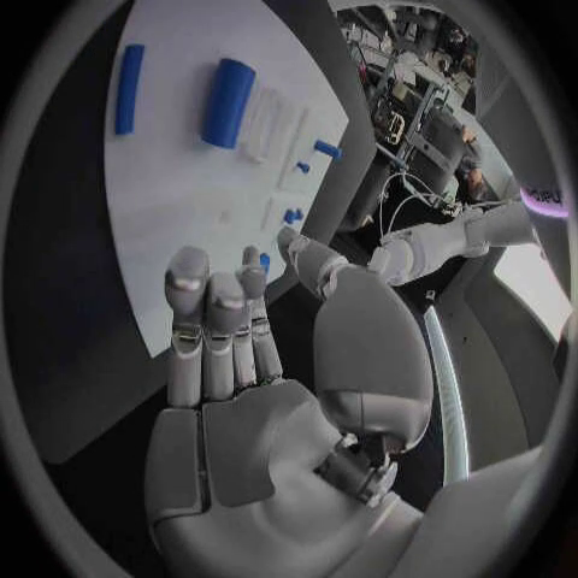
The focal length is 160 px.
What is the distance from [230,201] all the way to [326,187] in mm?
302

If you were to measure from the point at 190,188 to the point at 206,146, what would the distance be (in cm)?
3.7

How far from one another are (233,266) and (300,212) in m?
0.16

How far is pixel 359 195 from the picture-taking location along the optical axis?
1289mm

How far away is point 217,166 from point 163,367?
1.055 feet

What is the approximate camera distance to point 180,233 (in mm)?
149

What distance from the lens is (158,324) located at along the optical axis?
191mm

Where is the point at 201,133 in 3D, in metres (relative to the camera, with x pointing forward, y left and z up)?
(0.110, 0.076, 0.114)

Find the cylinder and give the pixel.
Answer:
[229,102]

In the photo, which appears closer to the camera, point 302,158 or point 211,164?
point 211,164

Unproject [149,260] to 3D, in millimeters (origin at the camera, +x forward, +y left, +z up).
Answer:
(133, 139, 23)

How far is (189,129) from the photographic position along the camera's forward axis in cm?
10.0

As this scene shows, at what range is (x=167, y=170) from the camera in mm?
108

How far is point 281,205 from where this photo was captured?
0.28 m

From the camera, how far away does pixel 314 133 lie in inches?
8.42

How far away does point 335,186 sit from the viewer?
42.8 centimetres

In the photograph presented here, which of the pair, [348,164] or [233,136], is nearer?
[233,136]

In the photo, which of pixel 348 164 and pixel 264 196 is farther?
pixel 348 164
